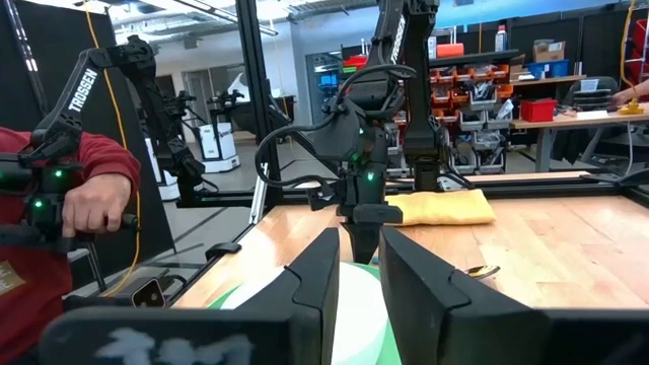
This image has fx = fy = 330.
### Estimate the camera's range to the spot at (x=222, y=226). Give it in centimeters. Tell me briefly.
The z-distance from the camera to the spot at (x=222, y=226) is 293.5cm.

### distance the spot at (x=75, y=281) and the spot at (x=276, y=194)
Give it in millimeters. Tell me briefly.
The Euclidean distance from the spot at (x=75, y=281) to the spot at (x=276, y=194) measures 2008mm.

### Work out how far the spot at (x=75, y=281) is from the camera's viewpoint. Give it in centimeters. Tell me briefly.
The camera is separated from the spot at (x=75, y=281) by 204.4cm.

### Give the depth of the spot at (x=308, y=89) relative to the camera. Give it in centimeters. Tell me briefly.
The spot at (x=308, y=89) has a depth from the camera of 523.2cm.

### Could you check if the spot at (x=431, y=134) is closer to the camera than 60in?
yes

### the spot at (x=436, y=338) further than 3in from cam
no

